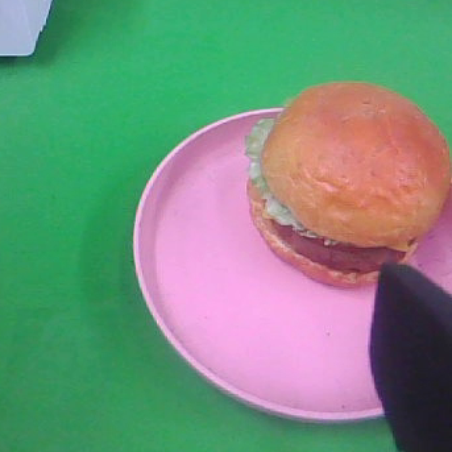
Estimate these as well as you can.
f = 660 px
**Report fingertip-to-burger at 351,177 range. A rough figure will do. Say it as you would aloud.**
twenty-three centimetres

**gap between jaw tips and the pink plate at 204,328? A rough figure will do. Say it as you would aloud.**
twenty-seven centimetres

